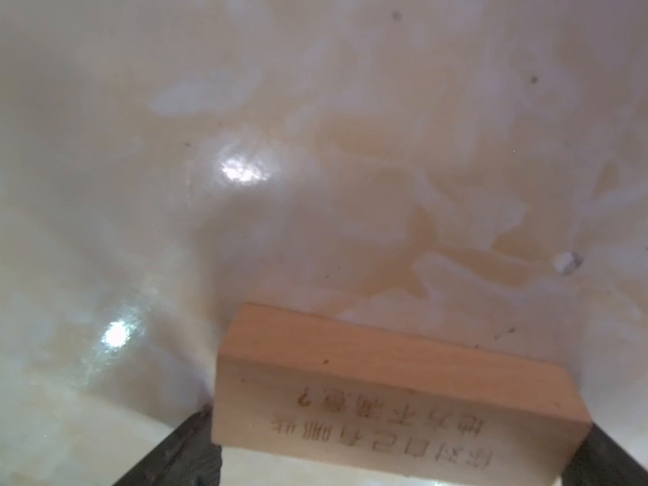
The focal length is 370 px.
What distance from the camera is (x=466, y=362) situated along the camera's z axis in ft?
0.26

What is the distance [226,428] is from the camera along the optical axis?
0.08 metres

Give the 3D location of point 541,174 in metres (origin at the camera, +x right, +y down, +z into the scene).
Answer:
(0.040, -0.012, 0.063)

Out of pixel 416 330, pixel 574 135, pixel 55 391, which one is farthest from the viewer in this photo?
pixel 55 391

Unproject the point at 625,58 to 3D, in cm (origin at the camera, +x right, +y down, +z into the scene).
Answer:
(4.9, -2.8, 5.2)

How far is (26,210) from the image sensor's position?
81 mm

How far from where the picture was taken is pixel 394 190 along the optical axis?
0.07 metres

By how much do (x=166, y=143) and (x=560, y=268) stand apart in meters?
0.08

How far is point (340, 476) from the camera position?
0.352 ft

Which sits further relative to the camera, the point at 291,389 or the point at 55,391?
the point at 55,391

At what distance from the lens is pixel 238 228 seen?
0.08m

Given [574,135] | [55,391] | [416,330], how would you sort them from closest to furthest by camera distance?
[574,135] → [416,330] → [55,391]

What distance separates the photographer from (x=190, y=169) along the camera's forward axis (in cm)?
7.2

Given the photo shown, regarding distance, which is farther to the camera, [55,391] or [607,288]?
[55,391]

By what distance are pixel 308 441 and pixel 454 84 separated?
0.07 metres

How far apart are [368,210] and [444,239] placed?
16 millimetres

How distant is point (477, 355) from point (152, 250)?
2.81 inches

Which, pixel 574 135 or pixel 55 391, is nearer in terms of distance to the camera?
pixel 574 135

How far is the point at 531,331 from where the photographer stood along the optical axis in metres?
0.08

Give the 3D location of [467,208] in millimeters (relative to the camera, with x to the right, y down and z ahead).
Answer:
(28, -6, 68)

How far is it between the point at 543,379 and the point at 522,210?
37 millimetres

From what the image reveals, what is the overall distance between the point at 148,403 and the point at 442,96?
0.316 feet

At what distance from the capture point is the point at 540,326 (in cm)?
7.7
